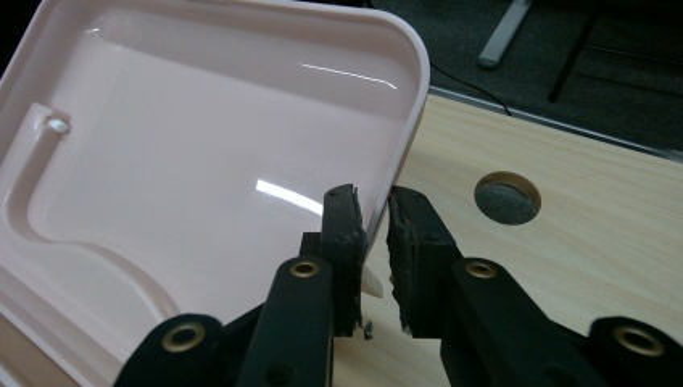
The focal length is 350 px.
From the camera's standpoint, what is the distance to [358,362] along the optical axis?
0.23 meters

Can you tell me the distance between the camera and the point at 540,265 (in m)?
0.24

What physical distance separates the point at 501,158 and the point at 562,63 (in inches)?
45.80

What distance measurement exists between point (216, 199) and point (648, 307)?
10.70 inches

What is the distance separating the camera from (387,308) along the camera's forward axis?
24.4 cm

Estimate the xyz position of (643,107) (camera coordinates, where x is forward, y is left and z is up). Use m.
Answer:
(1.046, -0.911, 0.258)

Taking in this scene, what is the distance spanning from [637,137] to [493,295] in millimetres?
1258

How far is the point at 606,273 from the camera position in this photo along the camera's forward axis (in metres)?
0.23

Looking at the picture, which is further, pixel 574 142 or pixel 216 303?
pixel 574 142

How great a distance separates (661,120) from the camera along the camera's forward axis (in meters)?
1.01

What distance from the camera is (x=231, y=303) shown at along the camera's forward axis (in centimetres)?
16.8

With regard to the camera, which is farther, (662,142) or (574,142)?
(662,142)

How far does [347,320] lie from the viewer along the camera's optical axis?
0.257ft

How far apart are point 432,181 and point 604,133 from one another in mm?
1023

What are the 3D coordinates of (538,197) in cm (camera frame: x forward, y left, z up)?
(27.3, -15.5, -0.4)

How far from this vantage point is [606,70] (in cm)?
114.0

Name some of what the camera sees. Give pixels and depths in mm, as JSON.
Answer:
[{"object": "pink lid", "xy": [200, 162], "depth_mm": 191}]

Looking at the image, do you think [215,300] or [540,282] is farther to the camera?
[540,282]
